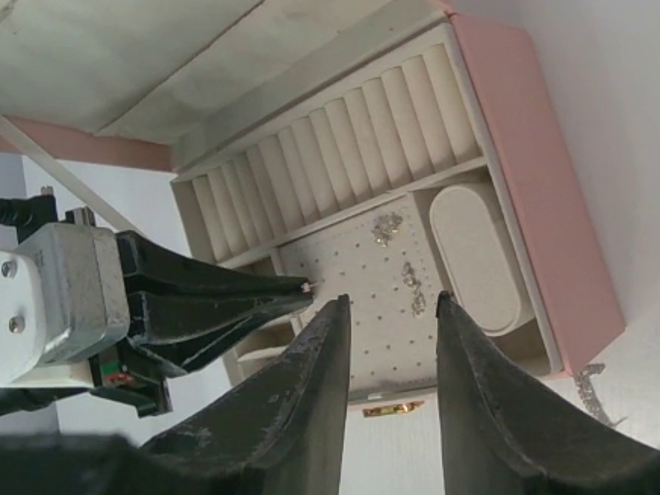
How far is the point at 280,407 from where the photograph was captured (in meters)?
0.09

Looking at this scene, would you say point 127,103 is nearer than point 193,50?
No

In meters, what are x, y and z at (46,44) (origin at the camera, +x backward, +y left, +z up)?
(-0.305, 0.126, 0.091)

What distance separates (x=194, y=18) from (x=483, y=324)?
0.19 metres

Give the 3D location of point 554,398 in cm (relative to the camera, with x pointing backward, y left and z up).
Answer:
(-8.8, -3.1, -2.1)

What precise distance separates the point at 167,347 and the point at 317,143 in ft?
0.45

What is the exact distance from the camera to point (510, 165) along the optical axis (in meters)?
0.28

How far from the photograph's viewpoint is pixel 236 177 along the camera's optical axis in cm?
41.4

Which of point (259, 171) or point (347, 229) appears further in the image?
point (259, 171)

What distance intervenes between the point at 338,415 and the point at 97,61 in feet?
0.88

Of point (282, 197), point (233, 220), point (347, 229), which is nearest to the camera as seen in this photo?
point (347, 229)

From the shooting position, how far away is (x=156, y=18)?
0.30m

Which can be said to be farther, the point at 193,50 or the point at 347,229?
the point at 347,229

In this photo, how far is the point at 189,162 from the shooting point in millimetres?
426

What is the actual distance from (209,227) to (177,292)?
12.9 cm

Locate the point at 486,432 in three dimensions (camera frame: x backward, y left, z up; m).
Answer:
(-0.077, -0.019, -0.022)

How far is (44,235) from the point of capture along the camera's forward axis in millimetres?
229

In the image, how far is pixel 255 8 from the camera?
11.69 inches

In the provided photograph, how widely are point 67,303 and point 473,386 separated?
0.557 feet

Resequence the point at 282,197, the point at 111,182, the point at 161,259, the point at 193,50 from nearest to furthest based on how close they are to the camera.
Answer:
the point at 161,259 < the point at 193,50 < the point at 282,197 < the point at 111,182

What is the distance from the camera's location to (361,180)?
1.153 feet

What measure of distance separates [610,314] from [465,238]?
0.311 ft

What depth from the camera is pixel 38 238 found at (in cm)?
23.0
